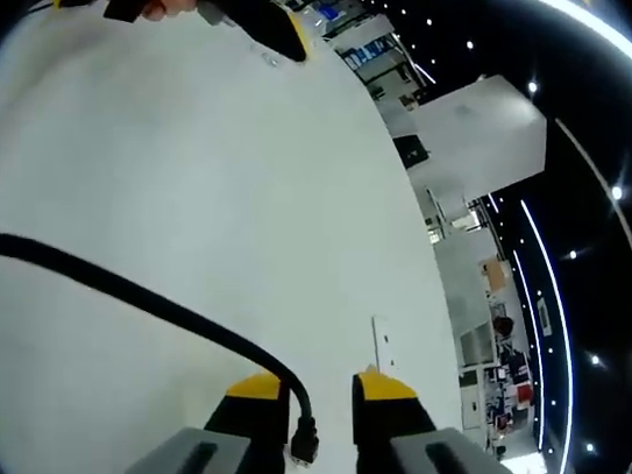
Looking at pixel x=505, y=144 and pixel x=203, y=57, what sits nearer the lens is pixel x=203, y=57.
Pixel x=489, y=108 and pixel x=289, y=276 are 315.2 centimeters apart.
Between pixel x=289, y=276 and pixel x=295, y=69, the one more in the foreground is pixel x=289, y=276.
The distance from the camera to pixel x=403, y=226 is 58.0 centimeters.
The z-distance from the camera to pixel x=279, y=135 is 27.2 centimeters.
